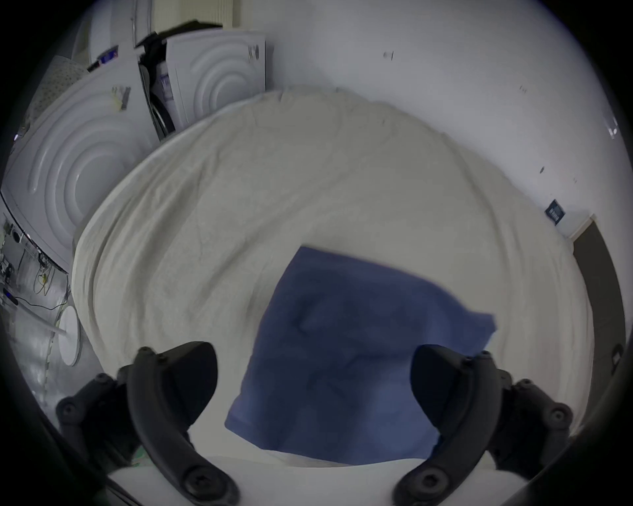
Figure out whether the point at column 421, row 259 or the point at column 432, row 303 is nearer the camera. The point at column 432, row 303
The point at column 162, row 246: more than 39 cm from the lens or not? Answer yes or no. No
Give me the range from the camera to the point at column 195, row 398. 5.0 cm
In this picture, how far from the camera is the point at column 219, row 274? 18.3 cm
